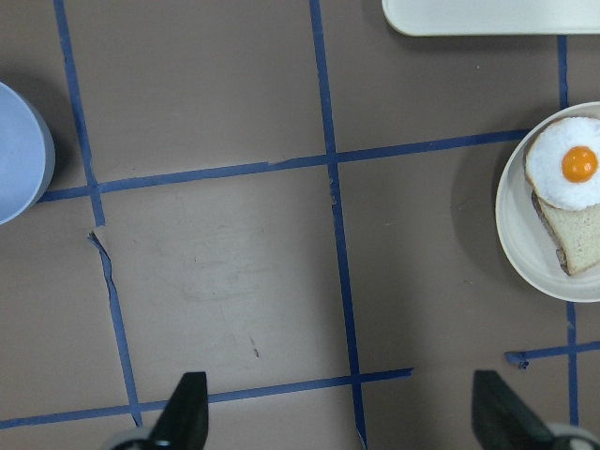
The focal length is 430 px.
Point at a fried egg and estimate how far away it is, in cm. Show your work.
Position in the image: (561, 161)
Edges: (562, 119), (562, 208)
Apparent span = 208 - 119 = 89 px
Actual span ≈ 8.6 cm
Distance = focal length · actual span / apparent span = 430 · 8.6 / 89 = 41.6 cm
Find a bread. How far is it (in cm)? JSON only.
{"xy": [574, 230], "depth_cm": 43.8}
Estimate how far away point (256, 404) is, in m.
0.473
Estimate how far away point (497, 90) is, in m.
0.436
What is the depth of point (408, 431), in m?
0.484
